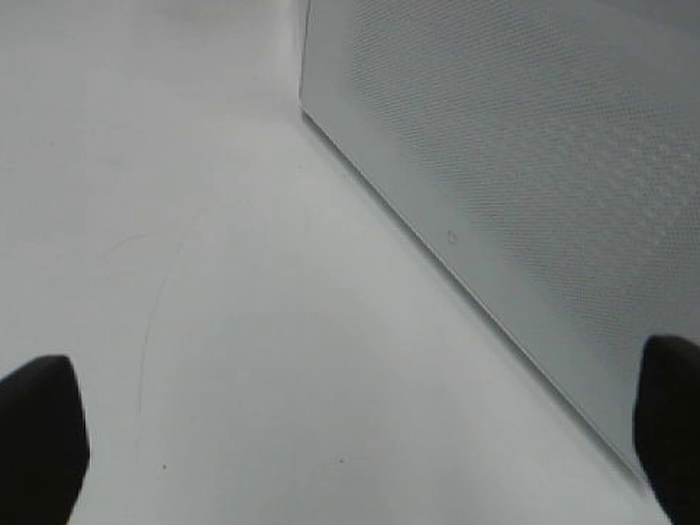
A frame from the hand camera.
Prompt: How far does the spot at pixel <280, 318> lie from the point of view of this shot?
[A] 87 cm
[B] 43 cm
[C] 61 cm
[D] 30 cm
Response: [B]

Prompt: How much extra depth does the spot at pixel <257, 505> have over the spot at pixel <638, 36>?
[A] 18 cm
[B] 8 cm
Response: [B]

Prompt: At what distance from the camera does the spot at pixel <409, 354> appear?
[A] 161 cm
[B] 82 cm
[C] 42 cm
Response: [C]

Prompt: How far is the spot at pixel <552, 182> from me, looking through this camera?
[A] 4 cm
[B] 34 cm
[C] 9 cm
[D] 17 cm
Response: [B]

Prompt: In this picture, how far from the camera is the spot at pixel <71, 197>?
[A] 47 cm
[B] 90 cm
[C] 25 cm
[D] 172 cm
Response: [A]

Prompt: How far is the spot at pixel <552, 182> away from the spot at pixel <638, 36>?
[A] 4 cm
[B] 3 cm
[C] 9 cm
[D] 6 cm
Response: [C]

